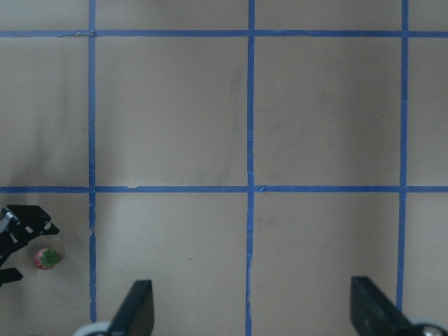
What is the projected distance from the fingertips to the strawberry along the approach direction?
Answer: Approximately 0.306 m
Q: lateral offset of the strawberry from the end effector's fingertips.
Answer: 0.277 m to the left
